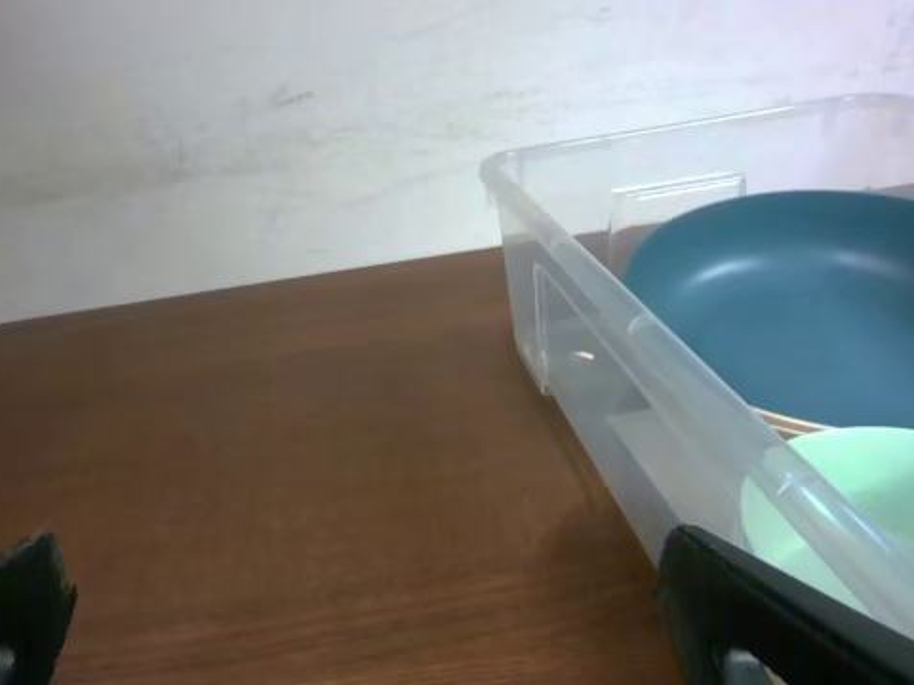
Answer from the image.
Q: What's the remaining forward stroke to the blue dish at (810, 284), in mm? Number only.
A: 292
Q: How should I move, left or right, to get my gripper in line with the blue dish?
A: right
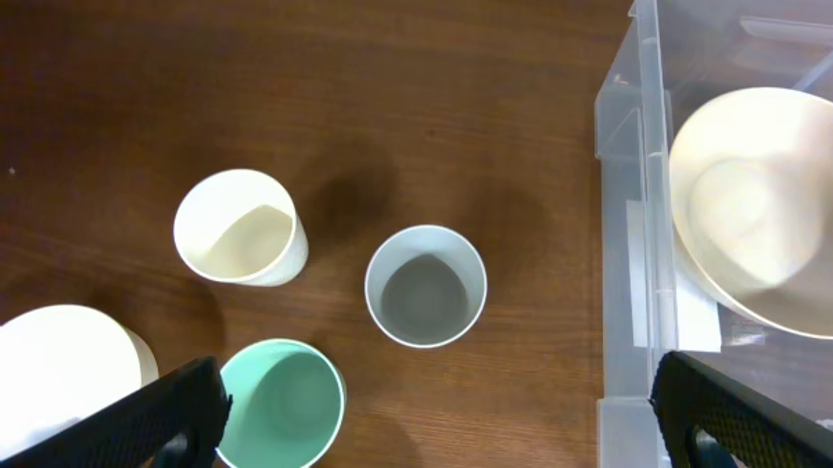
Q: What's the remaining forward stroke to the green cup, in mm? Number only.
A: 175
Q: How should I move, left or right, to get my gripper in line with the green cup?
A: left
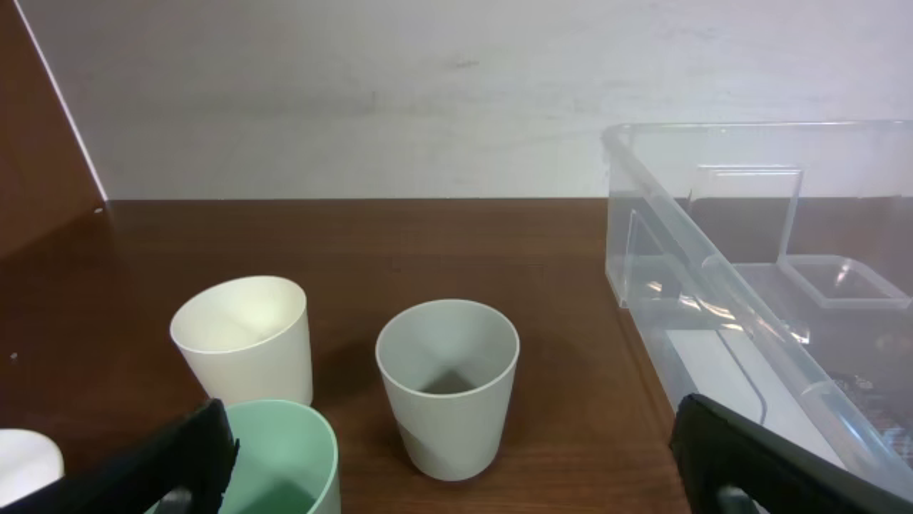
Q: What's the remaining forward stroke to the green cup, in mm? Number only.
A: 92
Q: How should I move, left or right, to get my gripper in line with the green cup?
A: left
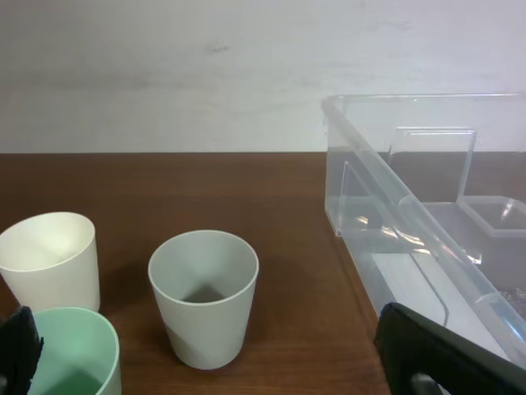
Q: What's the remaining forward stroke to the green cup, in mm? Number only.
A: 92
Q: How should I move, left or right, to get my gripper in line with the green cup?
A: left
